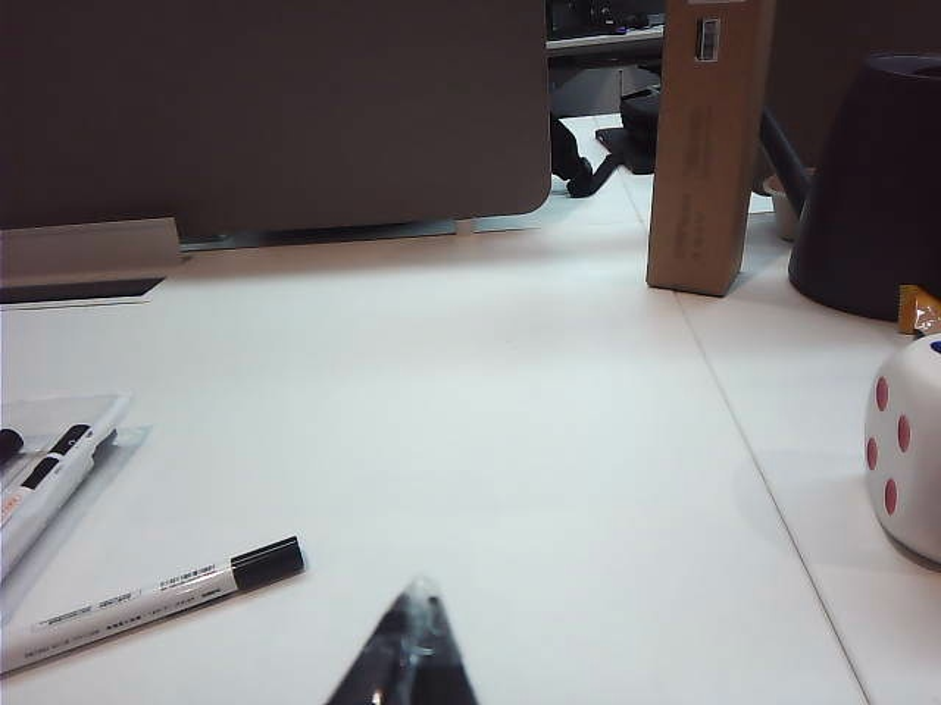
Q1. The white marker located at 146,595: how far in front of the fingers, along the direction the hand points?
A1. 14 cm

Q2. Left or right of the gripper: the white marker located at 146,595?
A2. Left

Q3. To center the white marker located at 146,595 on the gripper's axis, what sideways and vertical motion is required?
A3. 15 cm left, then 18 cm down

